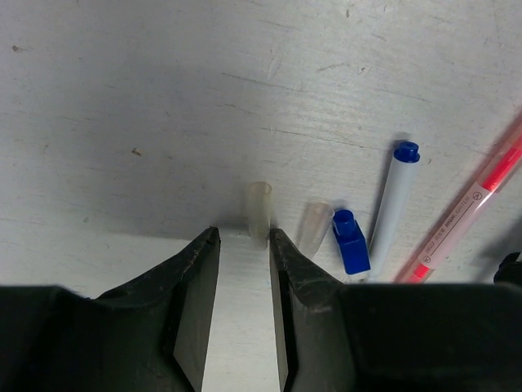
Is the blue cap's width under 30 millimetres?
Yes
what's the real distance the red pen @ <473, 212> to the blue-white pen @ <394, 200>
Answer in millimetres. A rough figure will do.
48
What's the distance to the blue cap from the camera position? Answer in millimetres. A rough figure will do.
141
